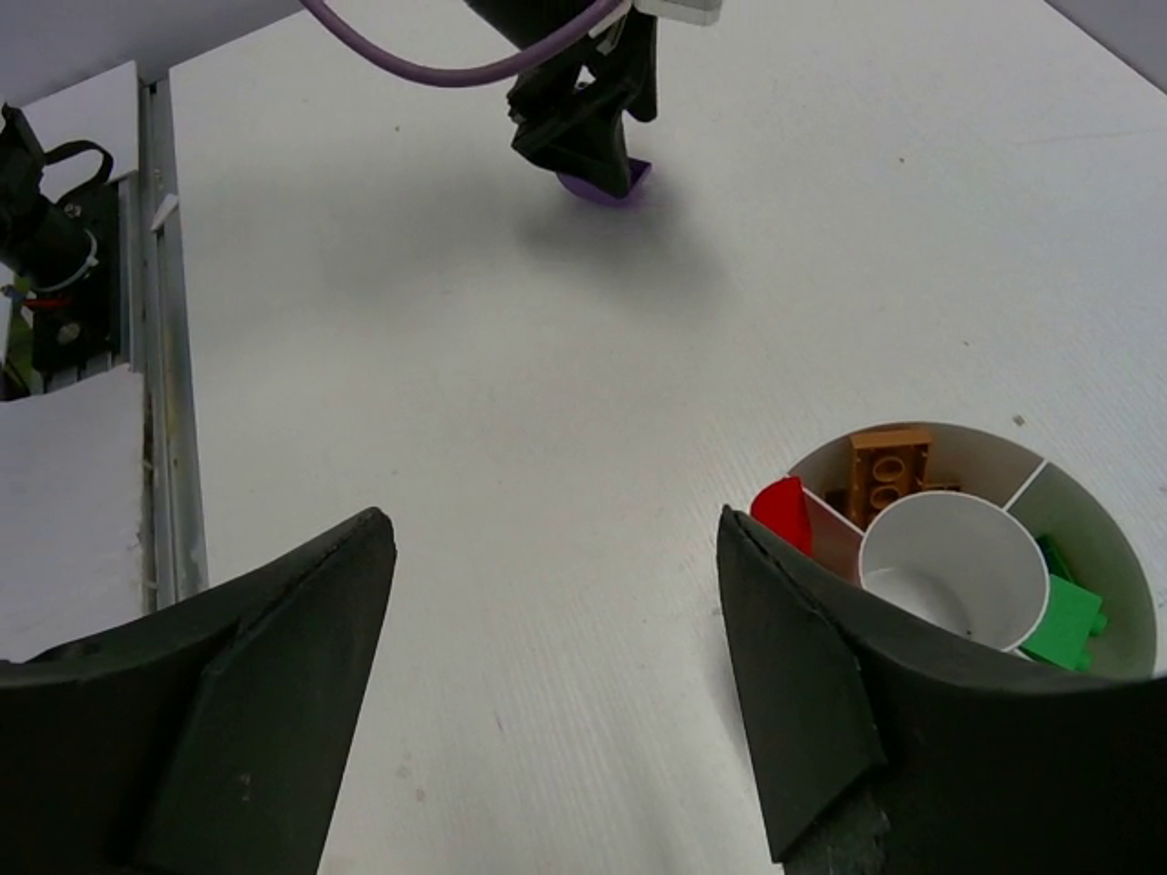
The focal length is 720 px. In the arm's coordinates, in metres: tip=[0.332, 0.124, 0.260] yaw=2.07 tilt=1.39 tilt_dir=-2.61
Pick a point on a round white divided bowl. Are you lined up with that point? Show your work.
Round white divided bowl: at (945, 556)
Going straight down, the gripper lands at: (655, 712)
Gap right in the picture ≈ 0.127 m
Gap up in the picture ≈ 0.046 m
Picture right, in the arm's axes = (cos(yaw), sin(yaw)) = (cos(2.07), sin(2.07)) = (-0.479, 0.878)
Picture up, in the arm's axes = (-sin(yaw), cos(yaw)) = (-0.878, -0.479)
Move = gap right × picture right + gap up × picture up = 0.127 × (-0.479, 0.878) + 0.046 × (-0.878, -0.479) = (-0.101, 0.089) m
Goal = tip + move = (0.332, 0.124) + (-0.101, 0.089) = (0.231, 0.213) m
Distance to move = √((-0.101)² + 0.089²) = 0.135 m
Lined up (within 0.02 m)? 0.135 ≥ 0.02, so no
